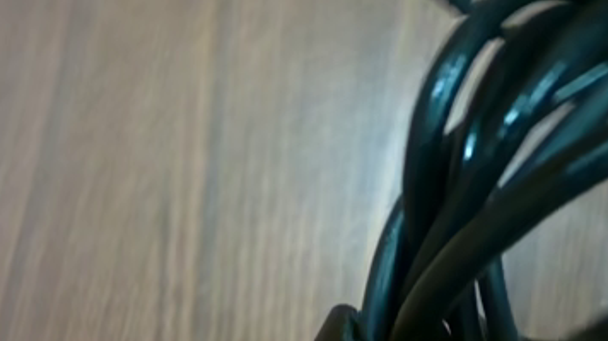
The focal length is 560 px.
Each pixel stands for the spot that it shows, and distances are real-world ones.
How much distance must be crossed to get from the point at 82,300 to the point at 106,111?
0.110 meters

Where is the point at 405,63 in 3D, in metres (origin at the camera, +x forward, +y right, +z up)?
(0.285, 0.053, 0.056)

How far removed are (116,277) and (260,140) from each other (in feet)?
0.368

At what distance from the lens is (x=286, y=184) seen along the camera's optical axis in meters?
0.302

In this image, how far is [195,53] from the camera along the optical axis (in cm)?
33.5

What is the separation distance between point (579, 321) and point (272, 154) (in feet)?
0.573

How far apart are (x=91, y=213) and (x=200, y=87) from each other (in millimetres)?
97

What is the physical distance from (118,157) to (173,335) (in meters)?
0.107

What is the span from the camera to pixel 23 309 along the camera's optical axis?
35.5 cm

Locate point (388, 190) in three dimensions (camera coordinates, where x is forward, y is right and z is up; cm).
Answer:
(28.0, 4.3, -1.0)

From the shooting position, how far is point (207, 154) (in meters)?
0.322

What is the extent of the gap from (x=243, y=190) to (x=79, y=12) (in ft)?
0.549

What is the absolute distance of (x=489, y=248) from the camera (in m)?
0.072

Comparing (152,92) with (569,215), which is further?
(152,92)

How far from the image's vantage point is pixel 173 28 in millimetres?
344

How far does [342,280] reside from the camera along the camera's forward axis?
0.282m

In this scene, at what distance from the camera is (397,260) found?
0.302ft

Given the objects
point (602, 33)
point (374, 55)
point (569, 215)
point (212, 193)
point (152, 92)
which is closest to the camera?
point (602, 33)

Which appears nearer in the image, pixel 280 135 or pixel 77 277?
pixel 280 135

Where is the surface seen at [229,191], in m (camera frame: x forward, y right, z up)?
(0.314, -0.039, -0.011)

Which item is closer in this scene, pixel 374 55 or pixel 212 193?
pixel 374 55

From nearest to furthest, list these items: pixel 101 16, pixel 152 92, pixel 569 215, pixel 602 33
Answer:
pixel 602 33, pixel 569 215, pixel 152 92, pixel 101 16

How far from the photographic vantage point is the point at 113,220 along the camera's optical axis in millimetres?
340
